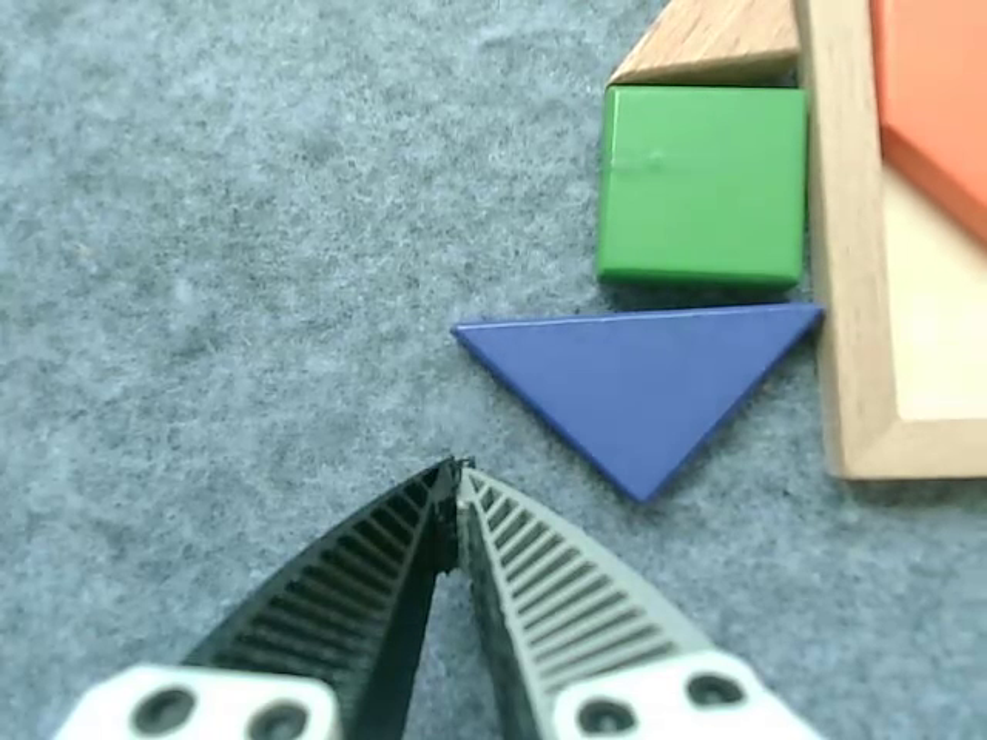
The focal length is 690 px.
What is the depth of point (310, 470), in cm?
13.0
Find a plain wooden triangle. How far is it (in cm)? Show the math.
Location: (700, 42)
Endpoints: (639, 42), (798, 42)
Span in pixels = 798 − 639 = 159 px
Real span ≈ 2.6 cm
Depth = focal length × real span ÷ span in pixels = 690 × 2.6 ÷ 159 = 11.3 cm
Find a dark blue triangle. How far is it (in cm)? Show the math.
Location: (636, 386)
Endpoints: (637, 314), (648, 499)
Span in pixels = √((648 − 637)² + (499 − 314)²) = 185 px
Real span ≈ 3.1 cm
Depth = focal length × real span ÷ span in pixels = 690 × 3.1 ÷ 185 = 11.6 cm
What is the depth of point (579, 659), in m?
0.08
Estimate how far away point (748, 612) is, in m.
0.12
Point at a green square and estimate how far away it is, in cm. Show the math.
Location: (704, 162)
Endpoints: (601, 182), (803, 189)
Span in pixels = √((803 − 601)² + (189 − 182)²) = 202 px
Real span ≈ 3.3 cm
Depth = focal length × real span ÷ span in pixels = 690 × 3.3 ÷ 202 = 11.3 cm
